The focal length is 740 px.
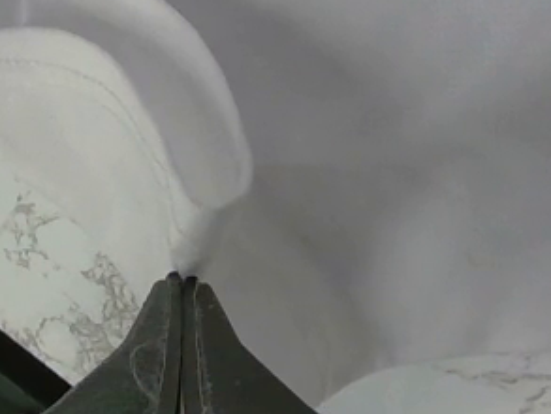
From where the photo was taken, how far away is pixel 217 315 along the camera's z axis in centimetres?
12.3

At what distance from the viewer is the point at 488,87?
0.563 ft

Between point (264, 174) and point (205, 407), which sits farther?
point (264, 174)

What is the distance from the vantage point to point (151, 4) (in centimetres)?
18.4

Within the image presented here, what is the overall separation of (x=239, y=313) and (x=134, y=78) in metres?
0.085

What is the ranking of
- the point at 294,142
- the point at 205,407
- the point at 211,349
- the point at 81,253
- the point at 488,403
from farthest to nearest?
the point at 81,253
the point at 488,403
the point at 294,142
the point at 211,349
the point at 205,407

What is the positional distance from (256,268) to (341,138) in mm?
55

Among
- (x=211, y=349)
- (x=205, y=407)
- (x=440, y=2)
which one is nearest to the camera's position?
(x=205, y=407)

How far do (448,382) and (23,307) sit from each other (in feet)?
0.586

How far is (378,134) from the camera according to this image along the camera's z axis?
190mm

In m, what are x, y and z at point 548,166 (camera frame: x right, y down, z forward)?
(0.063, -0.010, 0.179)

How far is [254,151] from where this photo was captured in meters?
0.207

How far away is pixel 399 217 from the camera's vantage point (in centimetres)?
20.4

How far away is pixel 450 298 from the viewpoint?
21.7 centimetres

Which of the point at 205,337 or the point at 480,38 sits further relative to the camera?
the point at 480,38

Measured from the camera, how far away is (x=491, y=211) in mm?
193

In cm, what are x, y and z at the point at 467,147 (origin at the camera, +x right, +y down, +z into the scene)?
(4.6, -1.4, 18.3)

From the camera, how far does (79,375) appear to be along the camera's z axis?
1.083 feet

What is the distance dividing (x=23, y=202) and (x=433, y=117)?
0.155m

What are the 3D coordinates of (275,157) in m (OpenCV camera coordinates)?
(0.000, -0.014, 0.206)

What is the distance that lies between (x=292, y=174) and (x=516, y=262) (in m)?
0.063

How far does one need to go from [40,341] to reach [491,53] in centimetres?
23.9

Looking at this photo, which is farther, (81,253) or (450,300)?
(81,253)
